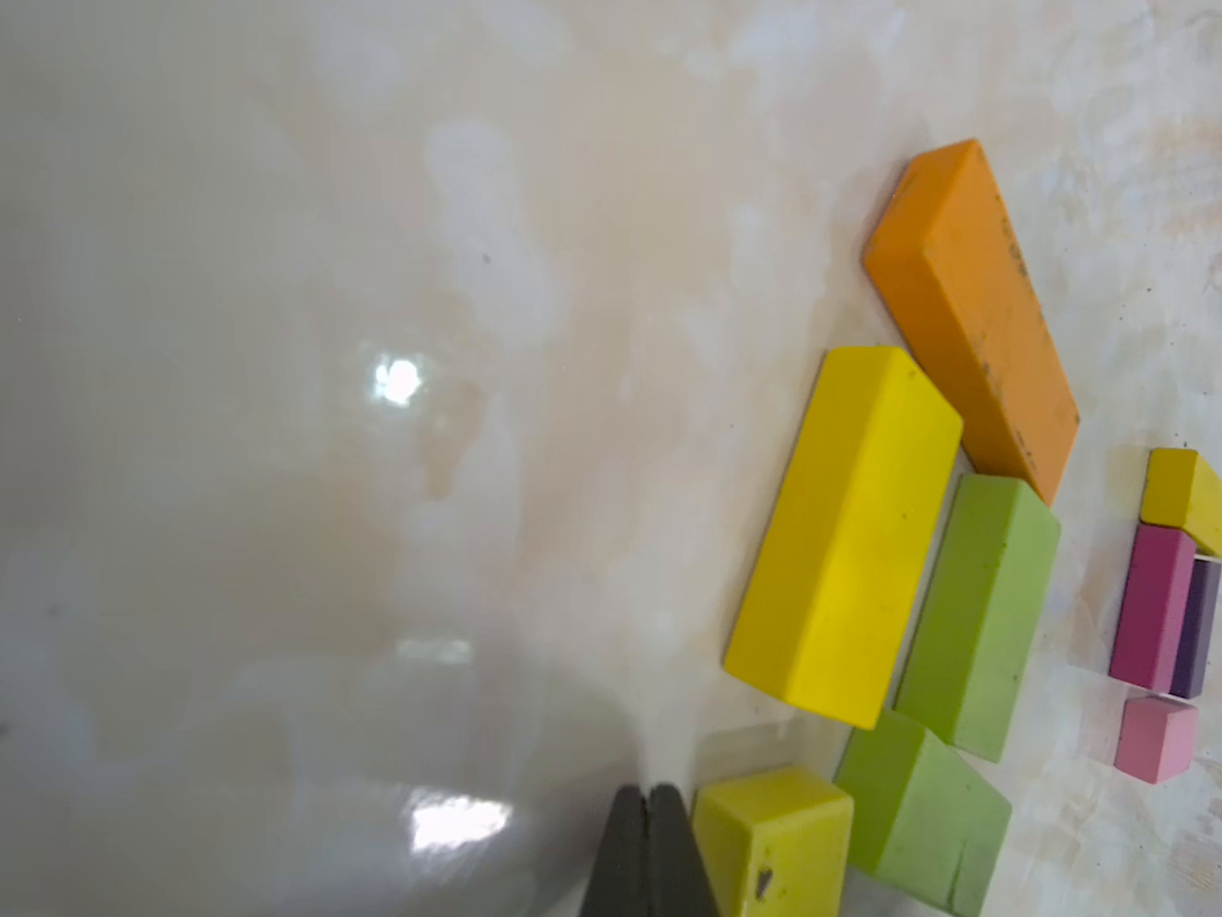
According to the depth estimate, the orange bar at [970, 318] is 12.2 cm from the camera.
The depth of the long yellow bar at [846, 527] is 10.2 cm.
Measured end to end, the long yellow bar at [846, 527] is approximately 5.9 cm.
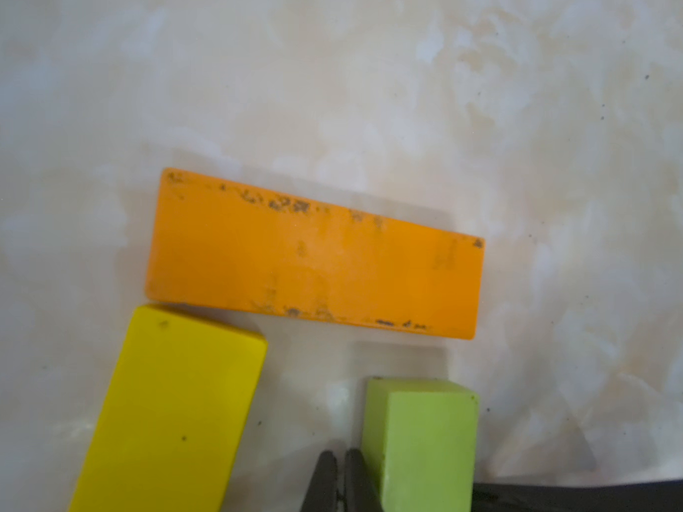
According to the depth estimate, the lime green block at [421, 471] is 8.5 cm from the camera.
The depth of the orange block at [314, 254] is 8.3 cm.
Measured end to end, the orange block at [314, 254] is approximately 8.5 cm.
